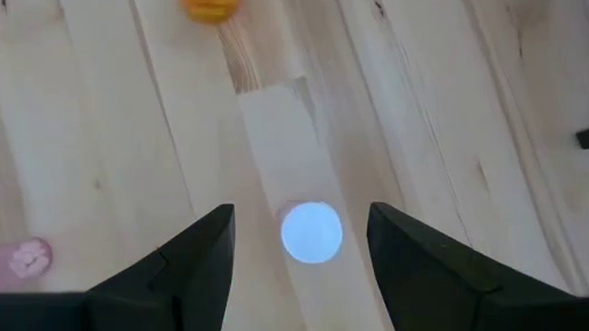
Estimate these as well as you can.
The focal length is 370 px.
> Does the direction the gripper faces take it within 0.72 inches of the small white-capped bottle?
No
> By how much should the gripper move forward to bring its tips level with the small white-capped bottle?
Approximately 1.7 inches.
